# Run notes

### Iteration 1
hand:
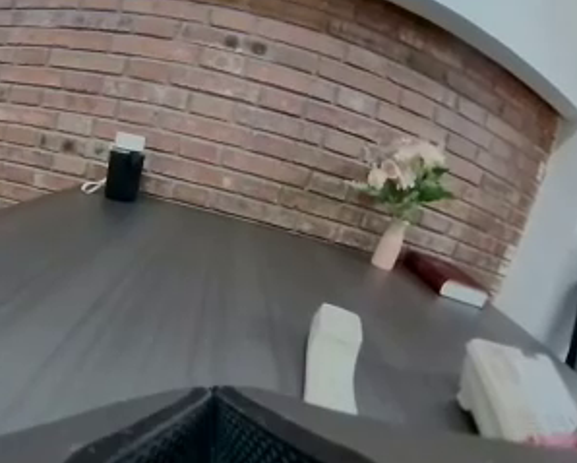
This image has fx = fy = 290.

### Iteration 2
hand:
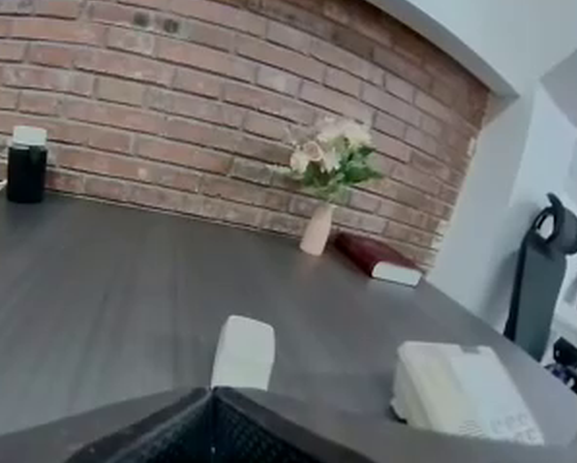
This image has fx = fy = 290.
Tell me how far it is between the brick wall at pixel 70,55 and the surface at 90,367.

679 mm.

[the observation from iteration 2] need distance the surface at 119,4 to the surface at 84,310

675 mm.

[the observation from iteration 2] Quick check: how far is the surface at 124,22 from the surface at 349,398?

808 mm.

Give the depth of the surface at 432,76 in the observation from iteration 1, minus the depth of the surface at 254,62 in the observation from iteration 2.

127 mm.

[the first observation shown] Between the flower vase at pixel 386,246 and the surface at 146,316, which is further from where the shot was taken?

The flower vase at pixel 386,246.

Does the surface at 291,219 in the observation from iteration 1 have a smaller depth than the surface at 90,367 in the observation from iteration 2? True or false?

False.

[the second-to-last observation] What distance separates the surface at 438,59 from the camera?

774 mm.

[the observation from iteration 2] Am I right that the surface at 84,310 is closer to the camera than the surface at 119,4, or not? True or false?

True.

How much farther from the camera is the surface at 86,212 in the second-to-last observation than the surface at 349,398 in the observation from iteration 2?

180 mm.

